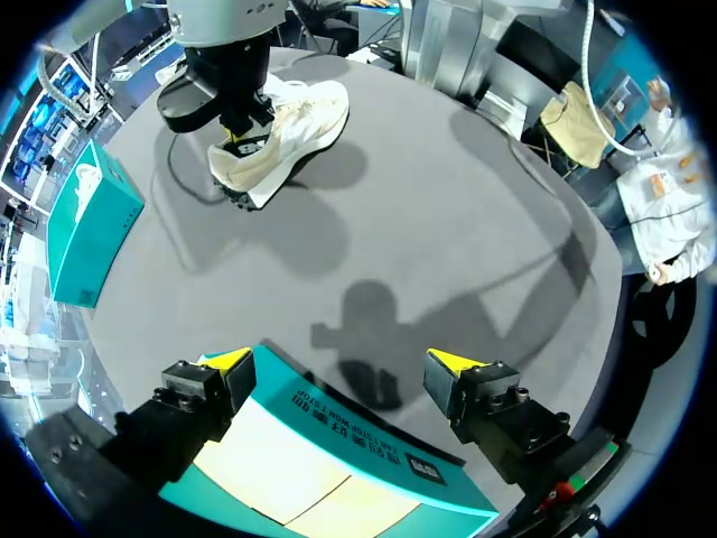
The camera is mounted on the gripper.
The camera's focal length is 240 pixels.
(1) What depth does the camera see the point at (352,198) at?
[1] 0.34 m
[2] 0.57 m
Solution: [1] 0.34 m
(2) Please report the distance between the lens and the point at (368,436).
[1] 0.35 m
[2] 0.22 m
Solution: [2] 0.22 m
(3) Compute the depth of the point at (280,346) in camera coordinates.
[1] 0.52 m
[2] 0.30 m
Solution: [2] 0.30 m
